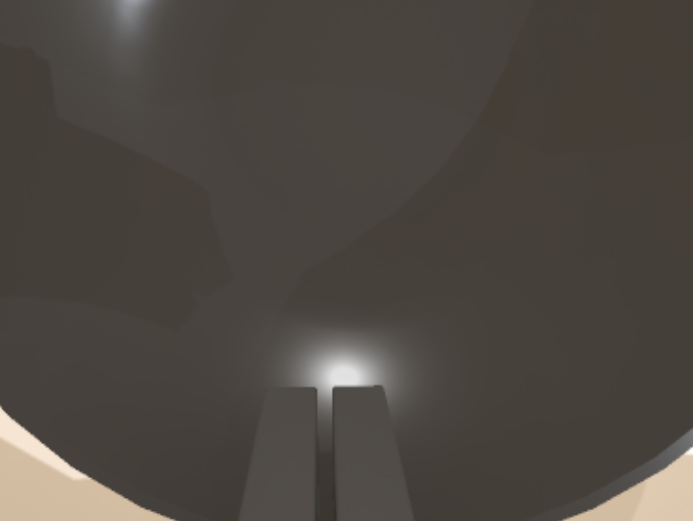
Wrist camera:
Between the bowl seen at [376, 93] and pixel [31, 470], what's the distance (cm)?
Approximately 13.2cm
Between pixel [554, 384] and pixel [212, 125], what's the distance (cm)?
Approximately 9.1cm
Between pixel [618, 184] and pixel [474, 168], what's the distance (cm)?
Approximately 3.0cm
